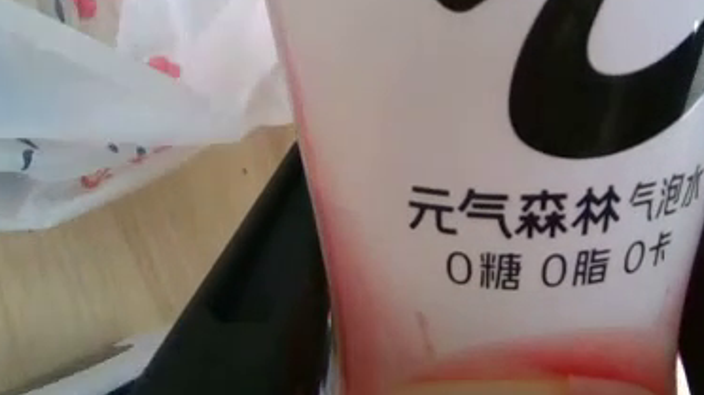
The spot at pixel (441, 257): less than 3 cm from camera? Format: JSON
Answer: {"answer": false}
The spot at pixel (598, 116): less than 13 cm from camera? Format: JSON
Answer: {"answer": true}
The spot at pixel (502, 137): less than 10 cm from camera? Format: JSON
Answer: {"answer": true}
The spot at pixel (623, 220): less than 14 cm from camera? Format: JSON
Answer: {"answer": true}
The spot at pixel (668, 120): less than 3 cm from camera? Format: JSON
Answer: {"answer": false}
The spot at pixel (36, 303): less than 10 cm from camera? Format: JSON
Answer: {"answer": false}
